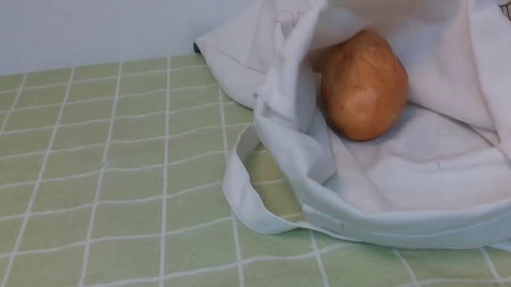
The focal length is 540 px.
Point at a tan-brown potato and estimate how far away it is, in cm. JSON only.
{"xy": [364, 85], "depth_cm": 37.4}
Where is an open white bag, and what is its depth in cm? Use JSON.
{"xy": [429, 173], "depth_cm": 36.5}
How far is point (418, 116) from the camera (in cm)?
41.8
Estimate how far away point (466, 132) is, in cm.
39.6
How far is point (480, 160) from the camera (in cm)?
36.6
